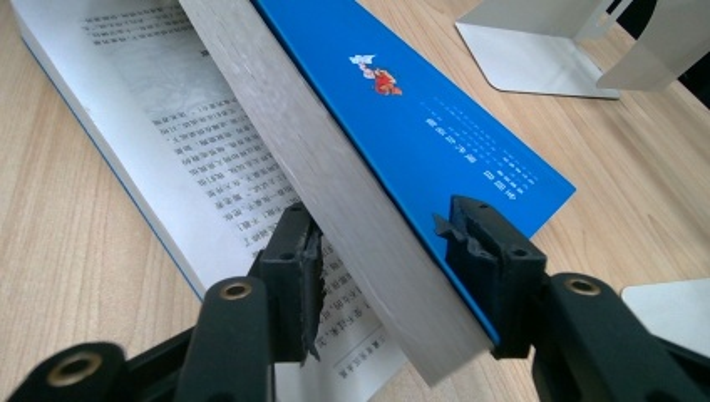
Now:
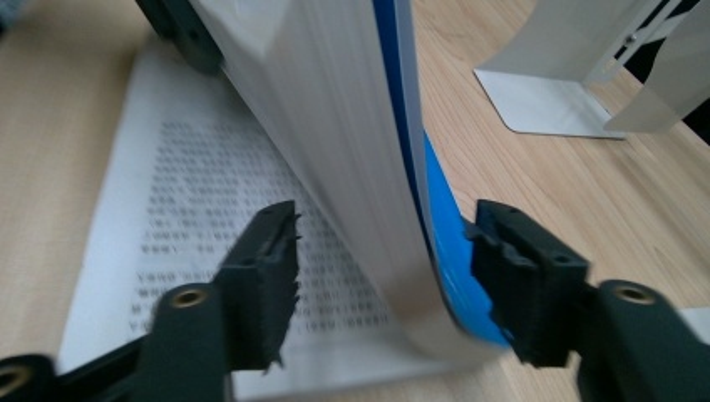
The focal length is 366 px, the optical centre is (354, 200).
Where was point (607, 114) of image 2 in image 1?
[599, 72]
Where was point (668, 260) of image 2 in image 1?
[663, 228]
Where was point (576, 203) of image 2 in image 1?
[565, 168]
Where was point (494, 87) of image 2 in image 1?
[477, 43]
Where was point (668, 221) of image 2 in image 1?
[663, 187]
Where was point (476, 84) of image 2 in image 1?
[457, 39]
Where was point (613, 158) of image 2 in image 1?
[606, 119]
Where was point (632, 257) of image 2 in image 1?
[624, 225]
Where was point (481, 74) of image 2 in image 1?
[463, 28]
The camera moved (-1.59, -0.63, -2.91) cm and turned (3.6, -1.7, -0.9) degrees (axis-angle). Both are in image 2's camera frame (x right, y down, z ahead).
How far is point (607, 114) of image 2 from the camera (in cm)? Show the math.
Match in image 1: (599, 72)
Lens distortion: small
Corrected for the turn = (599, 72) rotated by (-3.6, 1.7, 0.9) degrees = (612, 99)
Shift in y = 99 − 114 = -15 px
Pixels from centre = 99 − 200 = -101 px
Depth = (focal length × move down − pixels from centre × move ahead) / shift = (366 × (-0.63) − (-101) × (-2.91)) / (-15) = (-230.58 − 293.91) / (-15) = -524.49 / (-15) = 35.0 cm
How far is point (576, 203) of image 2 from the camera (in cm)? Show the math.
Match in image 1: (565, 168)
Lens distortion: small
Corrected for the turn = (565, 168) rotated by (-3.6, 1.7, 0.9) degrees = (579, 194)
Shift in y = 194 − 203 = -9 px, too small to triangulate
Depth by eye ≈ 26.4 cm
